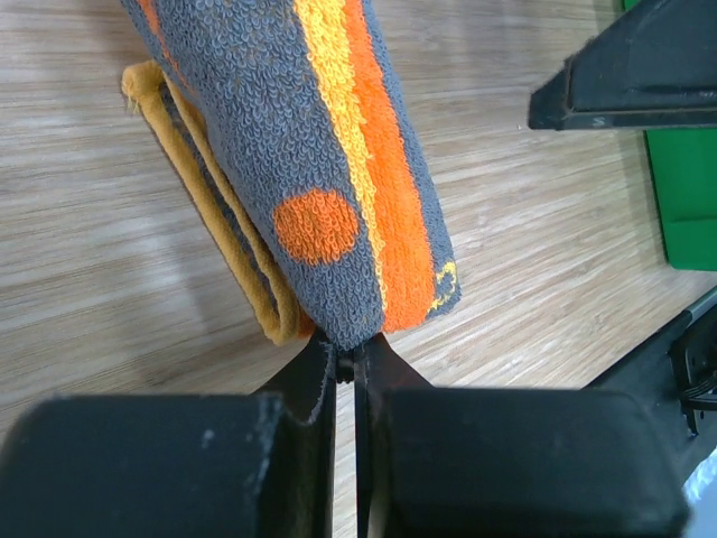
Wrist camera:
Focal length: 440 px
Distance from the spot at pixel (208, 67) to the spot at pixel (674, 520)?
1: 2 inches
2: 4 inches
2
which one is more distant the spot at pixel (596, 216) or the spot at pixel (90, 352)
1: the spot at pixel (90, 352)
2: the spot at pixel (596, 216)
2
Judging from the image, how far is the spot at pixel (42, 327) from the spot at pixel (505, 21)?
1: 9 inches
2: 5 inches
3: 2 inches
4: 18 inches
1
Please identify which of the spot at pixel (208, 67) and the spot at pixel (140, 165) is nearest the camera.
1: the spot at pixel (208, 67)
2: the spot at pixel (140, 165)
1
is the spot at pixel (674, 520) more distant from the lens than the spot at pixel (505, 21)
1: No
2: Yes
1
Looking at this photo, what's the depth of the spot at pixel (42, 327)? A rough figure will do.
4 inches
Distance of the spot at pixel (596, 216) relative to the spot at pixel (140, 165)?
1: 18 inches
2: 9 inches
2
